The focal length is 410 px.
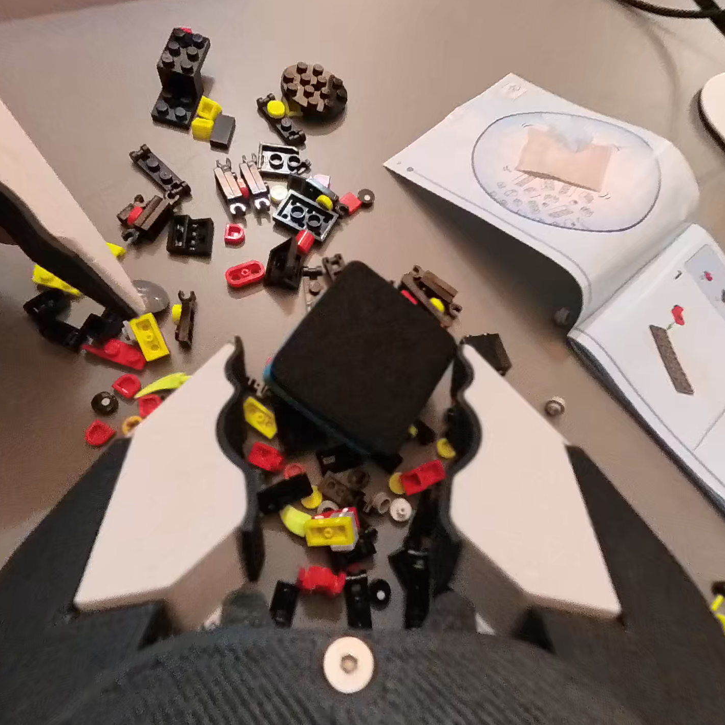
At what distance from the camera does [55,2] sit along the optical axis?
0.20 meters

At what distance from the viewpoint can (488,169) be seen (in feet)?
0.64

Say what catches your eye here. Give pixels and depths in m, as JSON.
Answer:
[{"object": "open booklet", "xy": [604, 271], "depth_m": 0.174}, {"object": "black-topped blue block", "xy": [362, 356], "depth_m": 0.134}]

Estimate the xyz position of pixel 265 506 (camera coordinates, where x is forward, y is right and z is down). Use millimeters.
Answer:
(137, -33, 49)

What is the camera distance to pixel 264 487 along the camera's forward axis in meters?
0.14

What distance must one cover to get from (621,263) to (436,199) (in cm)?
8.5

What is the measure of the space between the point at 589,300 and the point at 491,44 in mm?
168

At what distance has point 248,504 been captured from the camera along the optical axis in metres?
0.07

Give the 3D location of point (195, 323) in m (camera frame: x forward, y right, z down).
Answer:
(0.161, -0.066, -0.015)

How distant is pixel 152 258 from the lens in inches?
6.53

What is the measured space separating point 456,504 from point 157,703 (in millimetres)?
52

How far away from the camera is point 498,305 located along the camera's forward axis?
0.615 feet

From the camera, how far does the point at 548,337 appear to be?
0.19m

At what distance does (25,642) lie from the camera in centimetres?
5.2

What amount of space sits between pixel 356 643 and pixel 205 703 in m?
0.02
